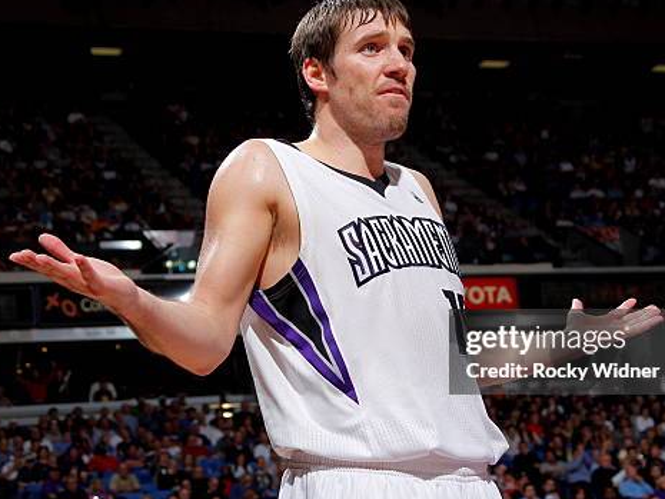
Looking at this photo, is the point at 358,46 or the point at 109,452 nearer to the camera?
the point at 358,46

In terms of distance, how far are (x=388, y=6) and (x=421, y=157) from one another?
2390 cm

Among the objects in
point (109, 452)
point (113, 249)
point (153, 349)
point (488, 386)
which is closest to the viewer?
point (153, 349)

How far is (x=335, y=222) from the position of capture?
2728mm

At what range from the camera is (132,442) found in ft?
49.7

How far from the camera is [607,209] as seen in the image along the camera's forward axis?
2390 cm

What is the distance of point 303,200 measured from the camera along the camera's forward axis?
271 centimetres

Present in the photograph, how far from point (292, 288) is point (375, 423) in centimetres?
35

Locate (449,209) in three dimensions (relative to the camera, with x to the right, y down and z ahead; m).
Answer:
(2.27, -0.78, 23.79)

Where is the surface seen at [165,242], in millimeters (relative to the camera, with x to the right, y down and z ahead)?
(-2467, -105, 18242)

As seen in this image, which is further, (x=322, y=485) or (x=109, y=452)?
(x=109, y=452)

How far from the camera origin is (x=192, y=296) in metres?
2.57

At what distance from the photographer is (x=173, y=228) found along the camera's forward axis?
68.0ft

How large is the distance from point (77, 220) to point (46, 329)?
249 centimetres

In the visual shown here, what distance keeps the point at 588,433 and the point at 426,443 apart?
13.5 meters

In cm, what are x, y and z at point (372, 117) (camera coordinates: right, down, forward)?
(9, -30, 284)

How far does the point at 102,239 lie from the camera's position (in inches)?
734

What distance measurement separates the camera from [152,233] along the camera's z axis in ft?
60.3

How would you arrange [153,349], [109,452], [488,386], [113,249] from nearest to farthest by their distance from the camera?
[153,349] < [488,386] < [109,452] < [113,249]

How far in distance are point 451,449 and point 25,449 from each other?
13.1 meters

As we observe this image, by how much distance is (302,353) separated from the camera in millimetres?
2663

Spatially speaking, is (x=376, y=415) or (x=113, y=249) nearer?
(x=376, y=415)

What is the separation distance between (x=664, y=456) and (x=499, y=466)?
2344 millimetres
